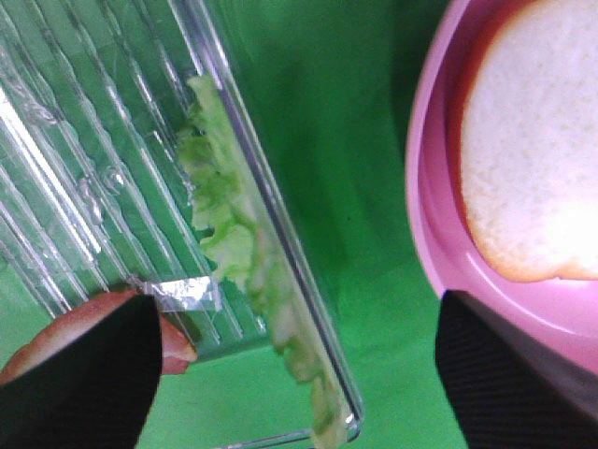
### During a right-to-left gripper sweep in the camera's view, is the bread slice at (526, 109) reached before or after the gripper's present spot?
Before.

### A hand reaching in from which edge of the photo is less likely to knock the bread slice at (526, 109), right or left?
Left.

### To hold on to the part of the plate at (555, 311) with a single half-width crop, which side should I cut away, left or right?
Left.

